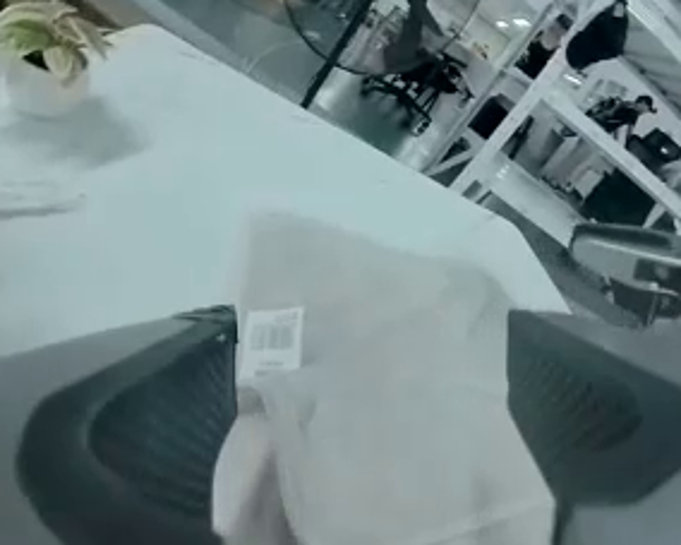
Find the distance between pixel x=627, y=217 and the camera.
Around 218.2 cm
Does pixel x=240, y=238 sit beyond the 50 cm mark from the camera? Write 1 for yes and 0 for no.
0
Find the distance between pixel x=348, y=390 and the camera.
Around 23.6 cm
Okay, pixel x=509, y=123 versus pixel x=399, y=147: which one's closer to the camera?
Pixel x=509, y=123
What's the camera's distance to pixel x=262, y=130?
Around 38.1 cm
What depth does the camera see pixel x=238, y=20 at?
Around 206.2 cm
